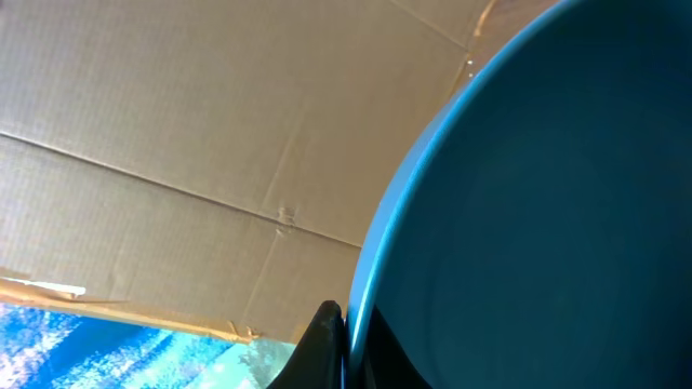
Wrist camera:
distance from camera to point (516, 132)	4.1 in
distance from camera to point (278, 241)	23.0 in
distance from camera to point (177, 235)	20.7 in
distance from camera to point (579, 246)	5.0 in
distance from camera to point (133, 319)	21.0 in
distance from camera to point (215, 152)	20.2 in
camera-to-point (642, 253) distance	5.4 in
